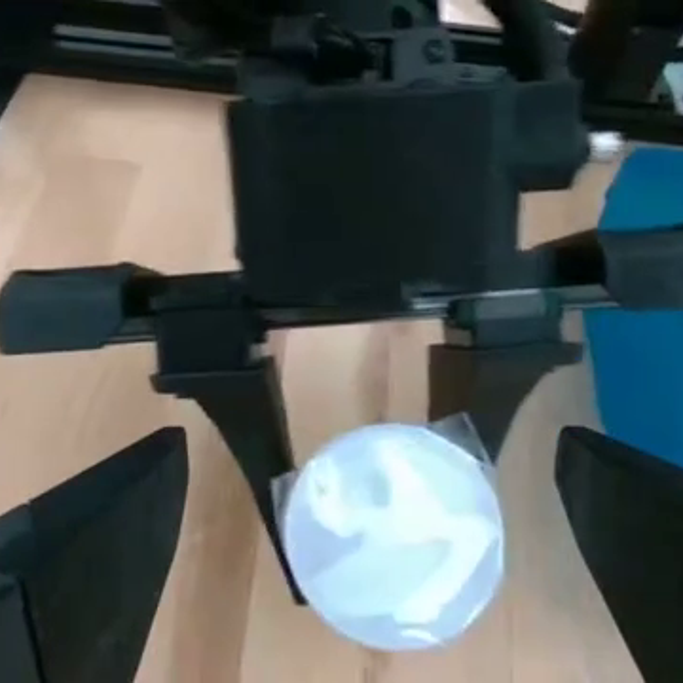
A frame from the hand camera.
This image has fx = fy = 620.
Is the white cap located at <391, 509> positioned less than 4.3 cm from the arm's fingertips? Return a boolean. true
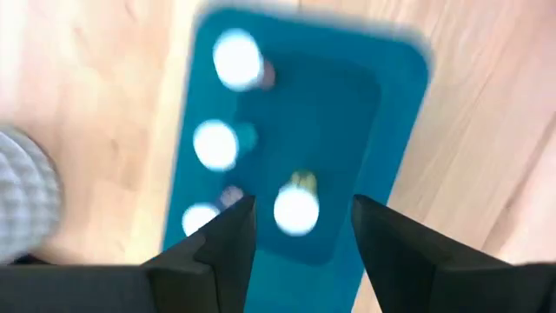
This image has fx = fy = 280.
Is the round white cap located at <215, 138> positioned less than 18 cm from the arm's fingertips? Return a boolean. true
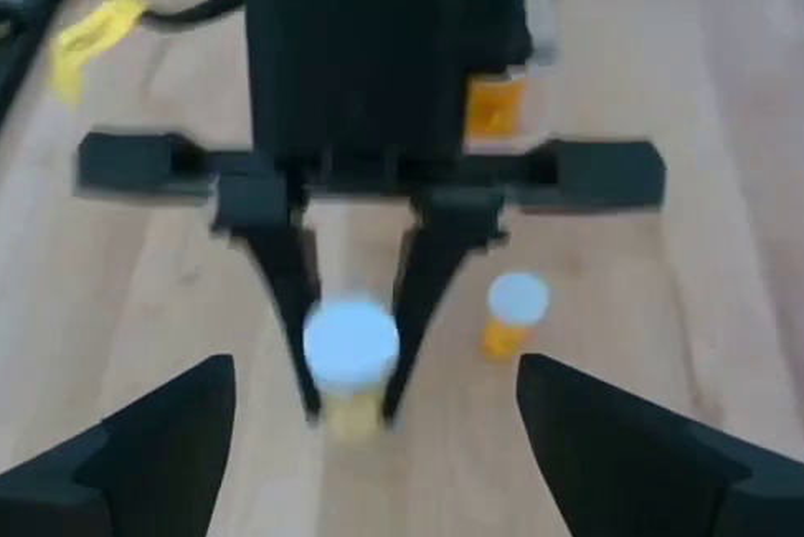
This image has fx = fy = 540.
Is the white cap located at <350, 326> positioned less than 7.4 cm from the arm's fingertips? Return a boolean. true
